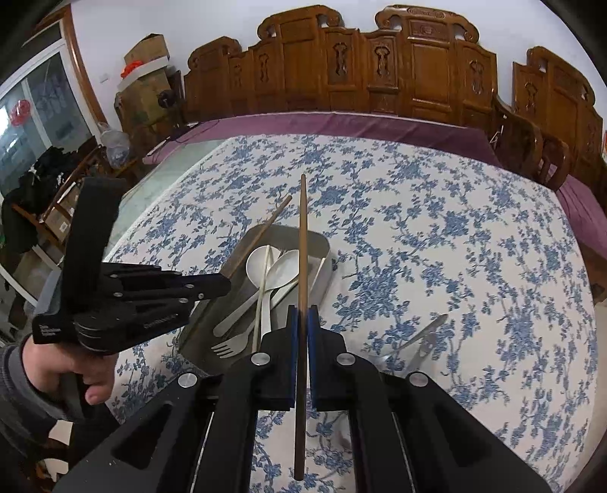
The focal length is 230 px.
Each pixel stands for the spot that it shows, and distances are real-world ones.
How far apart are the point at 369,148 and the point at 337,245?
0.327 m

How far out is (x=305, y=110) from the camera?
1.151 metres

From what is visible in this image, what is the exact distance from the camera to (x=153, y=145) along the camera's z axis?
4.446ft

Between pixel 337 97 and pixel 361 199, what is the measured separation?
0.972 meters

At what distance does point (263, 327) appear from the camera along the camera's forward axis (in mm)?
258

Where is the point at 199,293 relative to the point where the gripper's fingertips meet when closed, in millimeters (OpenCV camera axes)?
(-87, -5, 52)

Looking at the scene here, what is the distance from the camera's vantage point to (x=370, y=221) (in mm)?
364

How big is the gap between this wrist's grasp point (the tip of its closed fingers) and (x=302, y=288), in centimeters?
1.8

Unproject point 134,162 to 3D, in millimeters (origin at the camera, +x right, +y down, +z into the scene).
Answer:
(-1315, -735, 1374)

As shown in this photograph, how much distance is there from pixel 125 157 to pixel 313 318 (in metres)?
1.966

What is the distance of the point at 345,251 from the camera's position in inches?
13.18

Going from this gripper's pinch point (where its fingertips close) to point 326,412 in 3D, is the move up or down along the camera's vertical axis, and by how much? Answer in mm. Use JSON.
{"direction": "down", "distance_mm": 129}

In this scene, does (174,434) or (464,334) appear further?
(464,334)

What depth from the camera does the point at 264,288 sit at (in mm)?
295

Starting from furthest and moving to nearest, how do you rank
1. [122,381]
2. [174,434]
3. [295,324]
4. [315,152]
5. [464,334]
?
1. [315,152]
2. [122,381]
3. [464,334]
4. [295,324]
5. [174,434]

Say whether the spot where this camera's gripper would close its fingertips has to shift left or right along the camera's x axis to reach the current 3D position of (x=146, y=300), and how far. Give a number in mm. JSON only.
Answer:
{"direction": "left", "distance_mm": 108}

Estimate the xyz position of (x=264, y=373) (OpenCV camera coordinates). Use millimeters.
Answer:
(-13, 42, 75)

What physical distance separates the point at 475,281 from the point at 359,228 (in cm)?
19.8

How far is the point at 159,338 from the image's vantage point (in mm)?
290

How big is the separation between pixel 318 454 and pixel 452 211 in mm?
416

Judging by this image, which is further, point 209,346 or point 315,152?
point 315,152

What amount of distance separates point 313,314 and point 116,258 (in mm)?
560

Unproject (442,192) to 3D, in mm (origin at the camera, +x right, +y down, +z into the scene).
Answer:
(270, -122, 381)

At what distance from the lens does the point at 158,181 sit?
2.159 ft

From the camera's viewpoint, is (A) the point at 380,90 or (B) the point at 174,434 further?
(A) the point at 380,90

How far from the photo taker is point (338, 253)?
0.335 meters

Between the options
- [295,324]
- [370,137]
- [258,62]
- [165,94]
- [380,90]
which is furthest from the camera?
[165,94]
